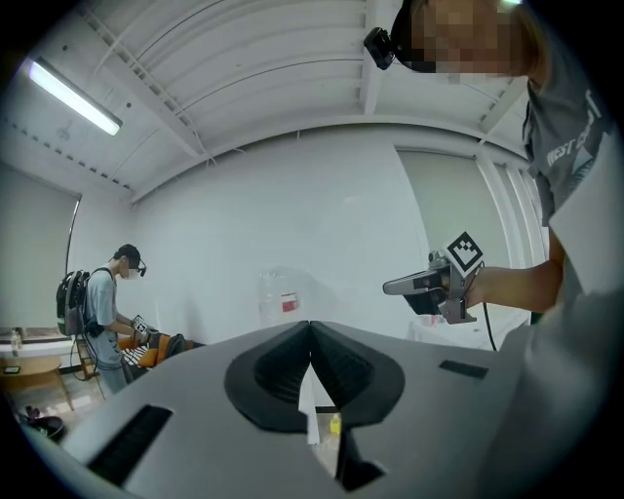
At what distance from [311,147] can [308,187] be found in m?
0.462

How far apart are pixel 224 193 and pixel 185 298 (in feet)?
3.710

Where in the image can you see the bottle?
(275, 300)

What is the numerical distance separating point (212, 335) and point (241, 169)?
5.386ft

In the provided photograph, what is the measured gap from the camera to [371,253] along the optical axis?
1018 mm

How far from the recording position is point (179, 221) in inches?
52.37

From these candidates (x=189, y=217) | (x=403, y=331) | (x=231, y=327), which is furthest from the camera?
(x=189, y=217)

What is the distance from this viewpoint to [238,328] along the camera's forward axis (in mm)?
1069

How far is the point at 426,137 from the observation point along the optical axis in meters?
1.105

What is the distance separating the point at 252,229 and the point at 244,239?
10.7 centimetres

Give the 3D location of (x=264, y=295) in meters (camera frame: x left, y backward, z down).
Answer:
(0.262, -0.794, 0.263)

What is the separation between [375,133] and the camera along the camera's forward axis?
117.9 centimetres

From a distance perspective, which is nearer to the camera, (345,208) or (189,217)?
(345,208)

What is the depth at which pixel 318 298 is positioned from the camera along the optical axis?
3.356 ft

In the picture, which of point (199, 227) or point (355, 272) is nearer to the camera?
point (355, 272)

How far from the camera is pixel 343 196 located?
3.660ft

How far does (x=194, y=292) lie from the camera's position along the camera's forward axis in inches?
45.87

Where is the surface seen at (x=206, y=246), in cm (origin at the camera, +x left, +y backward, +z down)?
(99.0, -122.2, -3.3)
